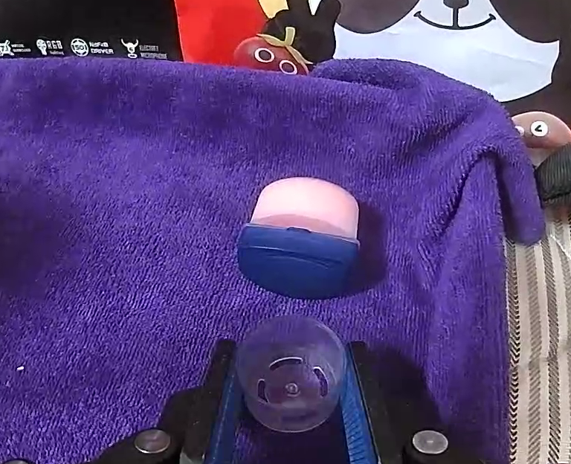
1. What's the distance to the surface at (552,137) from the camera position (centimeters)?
It's about 16.8 centimeters away.
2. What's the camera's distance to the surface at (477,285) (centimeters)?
It's about 11.3 centimeters away.
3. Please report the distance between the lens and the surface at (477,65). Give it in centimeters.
Maybe 15.5 centimeters.
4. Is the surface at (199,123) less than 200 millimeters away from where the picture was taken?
Yes
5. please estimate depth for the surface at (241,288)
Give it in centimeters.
It's about 14.2 centimeters away.
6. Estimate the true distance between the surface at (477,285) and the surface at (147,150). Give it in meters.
I'd say 0.133 meters.
